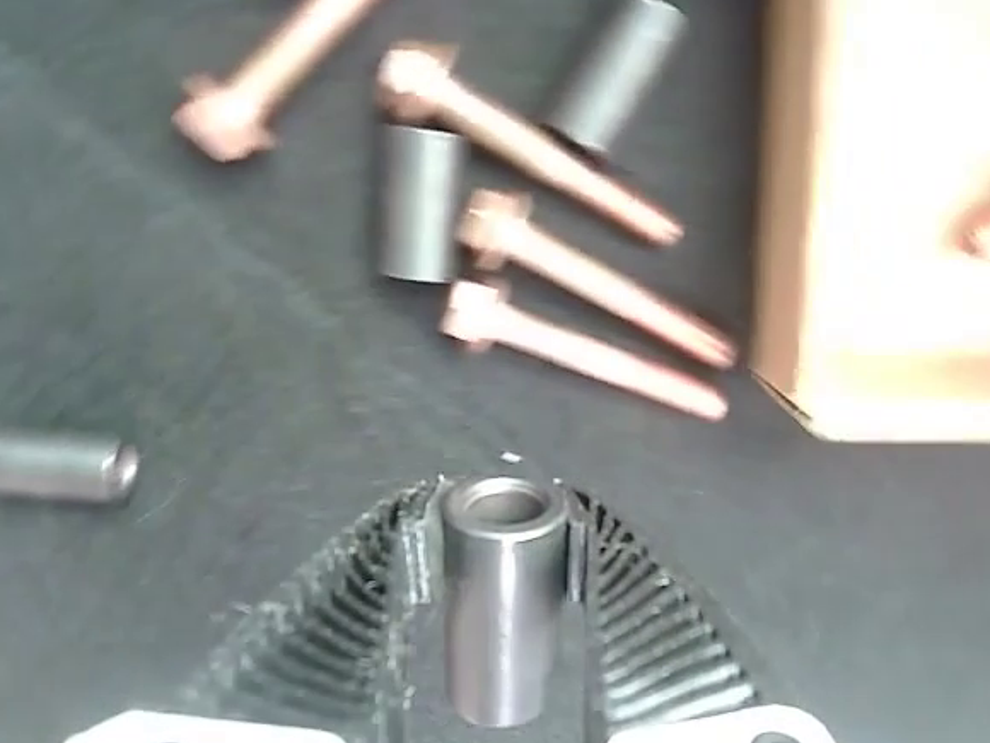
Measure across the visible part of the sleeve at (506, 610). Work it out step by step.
True span ~ 4.1 cm
Opposite edges: (506, 479), (506, 726)
Apparent span = 726 - 479 = 247 px
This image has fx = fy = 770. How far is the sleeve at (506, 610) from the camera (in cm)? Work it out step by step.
Depth = focal length * true span / apparent span = 770 * 4.1 / 247 = 12.8 cm
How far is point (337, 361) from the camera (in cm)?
21.4
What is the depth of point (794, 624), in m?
0.24
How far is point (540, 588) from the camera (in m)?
0.12
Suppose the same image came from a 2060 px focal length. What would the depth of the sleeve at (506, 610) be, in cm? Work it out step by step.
Depth = focal length * true span / apparent span = 2060 * 4.1 / 247 = 34.2 cm
